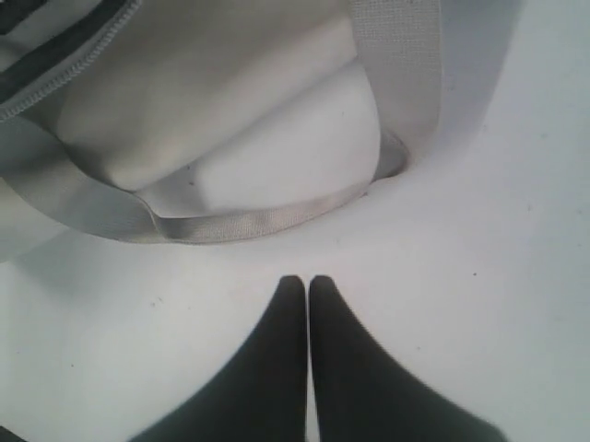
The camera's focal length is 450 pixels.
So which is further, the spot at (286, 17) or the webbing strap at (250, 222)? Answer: the webbing strap at (250, 222)
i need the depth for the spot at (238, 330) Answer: 27.9 cm
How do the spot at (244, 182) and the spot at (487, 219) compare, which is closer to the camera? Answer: the spot at (487, 219)
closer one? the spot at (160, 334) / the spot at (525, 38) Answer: the spot at (525, 38)
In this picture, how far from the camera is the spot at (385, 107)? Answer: 21.1 cm
